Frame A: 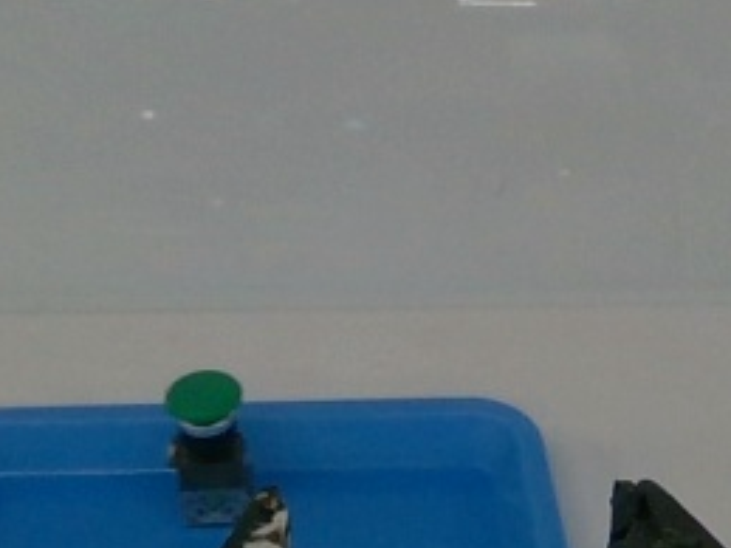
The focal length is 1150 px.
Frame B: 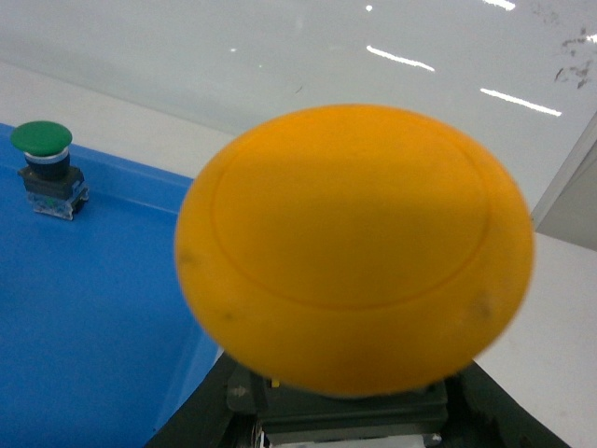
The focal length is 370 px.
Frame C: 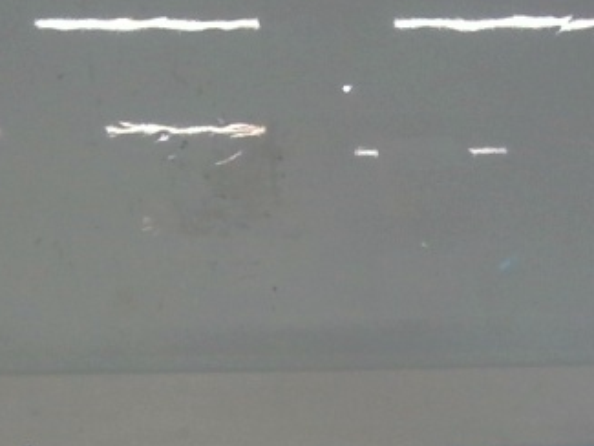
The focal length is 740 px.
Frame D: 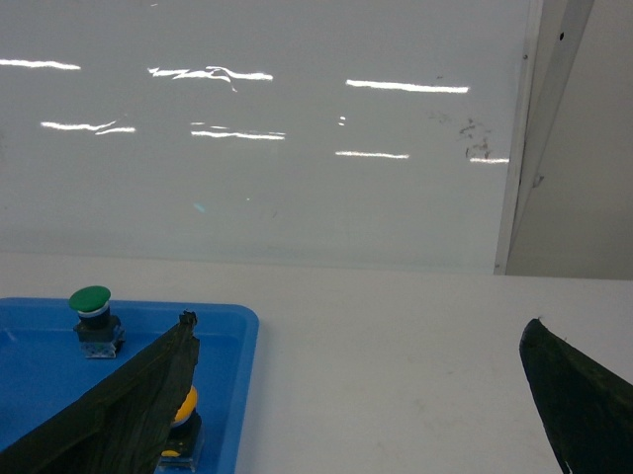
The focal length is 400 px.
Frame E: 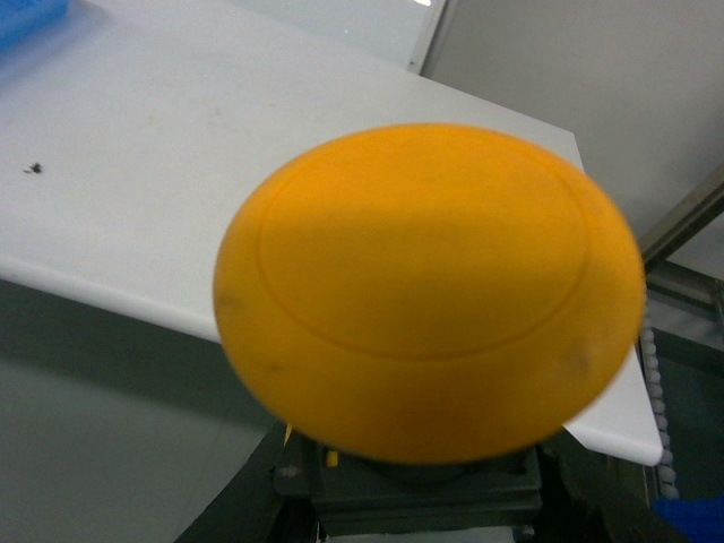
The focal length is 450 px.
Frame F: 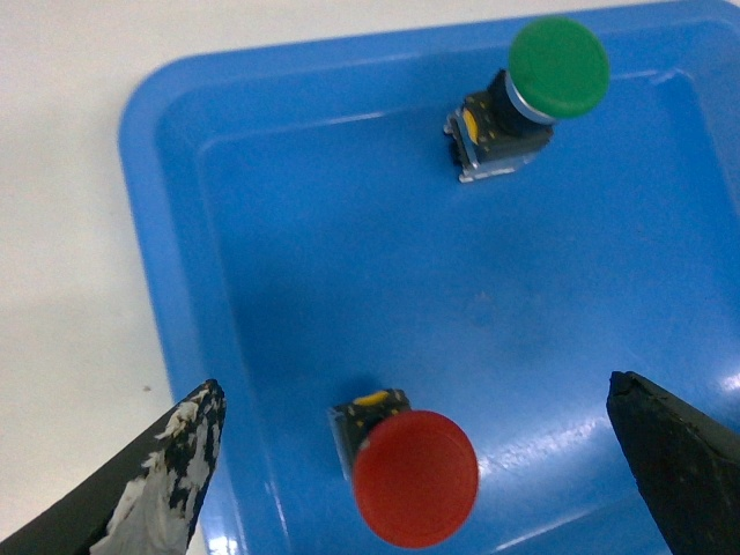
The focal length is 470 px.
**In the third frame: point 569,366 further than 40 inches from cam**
No.

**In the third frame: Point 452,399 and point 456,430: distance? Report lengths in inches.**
1.6 inches.

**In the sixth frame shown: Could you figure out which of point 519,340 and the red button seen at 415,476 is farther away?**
Point 519,340.

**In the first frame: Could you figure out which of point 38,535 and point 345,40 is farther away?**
Point 345,40.

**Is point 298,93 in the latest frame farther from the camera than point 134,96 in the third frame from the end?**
No.

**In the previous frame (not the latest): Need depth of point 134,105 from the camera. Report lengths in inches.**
17.3 inches.

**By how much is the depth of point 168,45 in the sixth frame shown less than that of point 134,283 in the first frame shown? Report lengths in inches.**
22.4 inches.

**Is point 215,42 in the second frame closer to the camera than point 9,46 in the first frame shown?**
Yes.

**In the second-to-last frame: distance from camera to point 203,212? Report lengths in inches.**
14.8 inches.

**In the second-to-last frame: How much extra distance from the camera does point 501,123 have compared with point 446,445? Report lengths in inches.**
22.8 inches.

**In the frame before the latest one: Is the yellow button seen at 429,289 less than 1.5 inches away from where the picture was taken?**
No.

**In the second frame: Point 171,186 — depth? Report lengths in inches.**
13.5 inches.

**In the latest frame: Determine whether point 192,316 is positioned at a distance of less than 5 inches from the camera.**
No.

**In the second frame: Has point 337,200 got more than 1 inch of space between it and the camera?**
Yes.

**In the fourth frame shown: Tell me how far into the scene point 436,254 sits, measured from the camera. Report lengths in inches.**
25.0 inches.

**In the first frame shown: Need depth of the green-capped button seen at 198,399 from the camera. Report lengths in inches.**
21.4 inches.

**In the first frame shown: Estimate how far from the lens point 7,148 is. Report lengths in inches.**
30.0 inches.

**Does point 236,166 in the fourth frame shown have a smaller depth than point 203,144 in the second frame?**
No.

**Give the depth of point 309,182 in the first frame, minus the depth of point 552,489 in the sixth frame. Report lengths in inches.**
21.4 inches.

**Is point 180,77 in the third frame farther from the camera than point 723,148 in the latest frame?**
Yes.

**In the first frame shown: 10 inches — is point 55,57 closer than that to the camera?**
No.

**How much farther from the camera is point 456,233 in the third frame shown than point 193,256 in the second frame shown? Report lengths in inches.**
22.1 inches.

